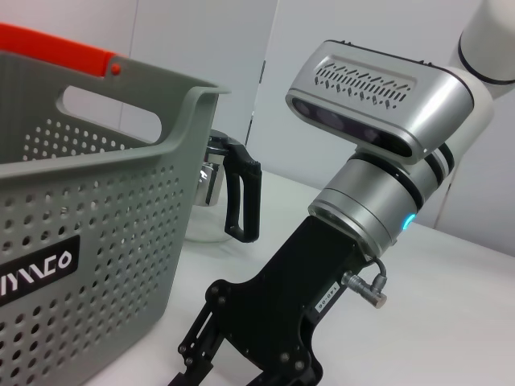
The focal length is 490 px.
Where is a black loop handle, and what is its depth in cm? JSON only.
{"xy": [238, 164], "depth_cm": 53.5}
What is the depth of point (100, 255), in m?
0.280
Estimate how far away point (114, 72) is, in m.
0.417
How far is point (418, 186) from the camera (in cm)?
31.4
